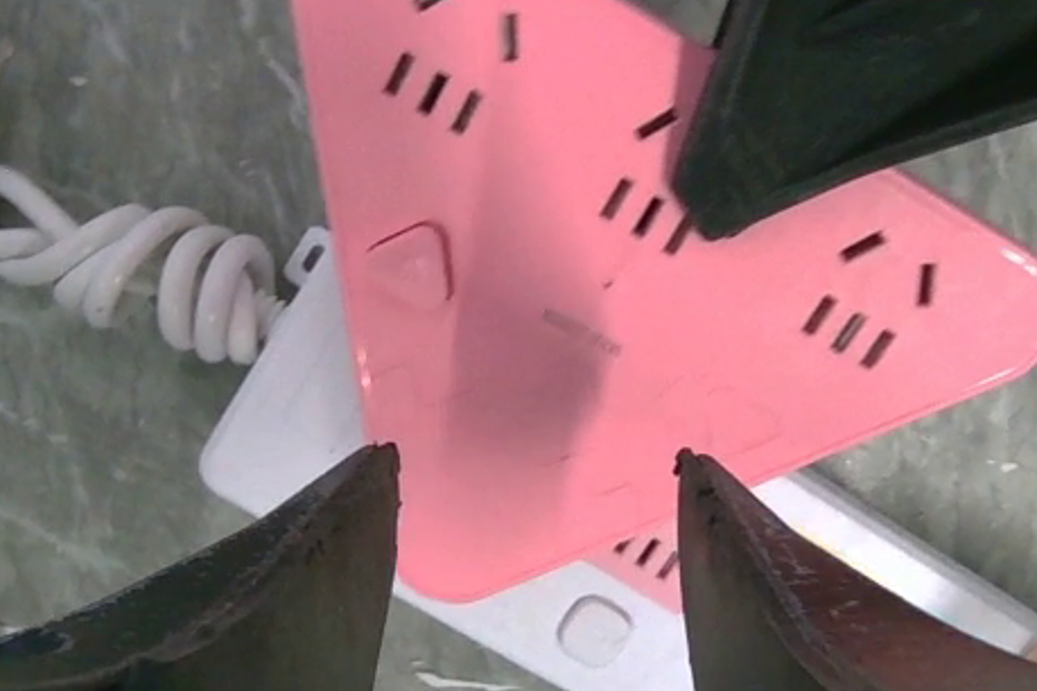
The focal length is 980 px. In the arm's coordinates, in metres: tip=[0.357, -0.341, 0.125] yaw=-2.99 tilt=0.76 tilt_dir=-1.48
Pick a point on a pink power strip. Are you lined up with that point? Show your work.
Pink power strip: pixel (581, 344)
Spot straight below the gripper: (533, 420)
Offset right in the image ≈ 0.008 m
Offset up in the image ≈ 0.015 m
Image right, in the arm's axes = (cos(yaw), sin(yaw)) = (cos(-2.99), sin(-2.99)) = (-0.989, -0.151)
Image up, in the arm's axes = (-sin(yaw), cos(yaw)) = (0.151, -0.989)
Move = offset right · image right + offset up · image up = 0.008 · (-0.989, -0.151) + 0.015 · (0.151, -0.989) = (-0.006, -0.016) m
Goal = tip + move = (0.357, -0.341) + (-0.006, -0.016) = (0.351, -0.357) m
Distance to move = √((-0.006)² + (-0.016)²) = 0.017 m
Lined up (within 0.02 m)? 0.017 < 0.02, so yes
